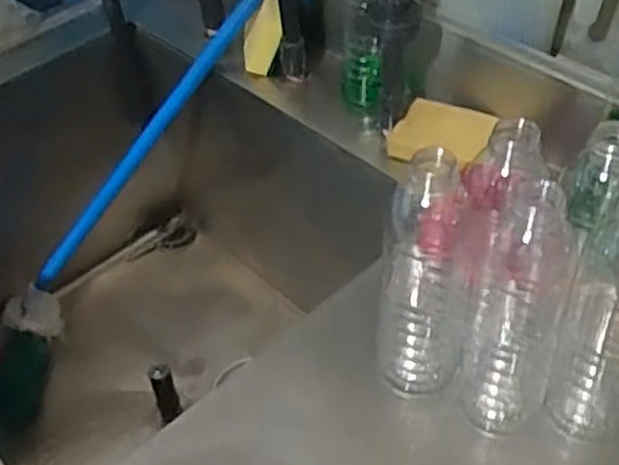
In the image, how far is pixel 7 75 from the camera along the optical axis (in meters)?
1.115

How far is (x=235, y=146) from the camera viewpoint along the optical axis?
1.088 m

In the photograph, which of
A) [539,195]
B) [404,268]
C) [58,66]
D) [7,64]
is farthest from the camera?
[58,66]

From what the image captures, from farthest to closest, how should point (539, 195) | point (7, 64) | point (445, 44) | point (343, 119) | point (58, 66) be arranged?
1. point (58, 66)
2. point (7, 64)
3. point (343, 119)
4. point (445, 44)
5. point (539, 195)

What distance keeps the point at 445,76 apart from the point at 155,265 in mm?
586

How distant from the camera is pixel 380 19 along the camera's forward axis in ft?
2.311

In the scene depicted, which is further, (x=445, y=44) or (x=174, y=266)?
(x=174, y=266)

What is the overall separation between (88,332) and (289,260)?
31.4 cm

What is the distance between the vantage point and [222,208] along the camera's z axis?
1.184 meters

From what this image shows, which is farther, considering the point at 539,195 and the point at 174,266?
the point at 174,266

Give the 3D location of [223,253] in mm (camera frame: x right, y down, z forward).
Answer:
(-135, 33, 1216)

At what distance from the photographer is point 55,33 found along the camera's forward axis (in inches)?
45.14

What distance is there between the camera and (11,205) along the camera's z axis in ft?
4.257

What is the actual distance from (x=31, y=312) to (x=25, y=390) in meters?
0.121

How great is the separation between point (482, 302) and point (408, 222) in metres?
0.126

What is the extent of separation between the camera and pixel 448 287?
57.4 centimetres

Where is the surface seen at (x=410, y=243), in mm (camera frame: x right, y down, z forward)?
(65, 7, 498)

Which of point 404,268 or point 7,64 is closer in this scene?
point 404,268

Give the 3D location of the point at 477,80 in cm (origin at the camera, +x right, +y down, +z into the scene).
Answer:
(17.2, -15.5, 79.1)

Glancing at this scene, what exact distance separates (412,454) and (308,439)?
0.267 feet

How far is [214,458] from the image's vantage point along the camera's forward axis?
0.521 metres

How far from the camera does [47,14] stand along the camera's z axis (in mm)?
1108
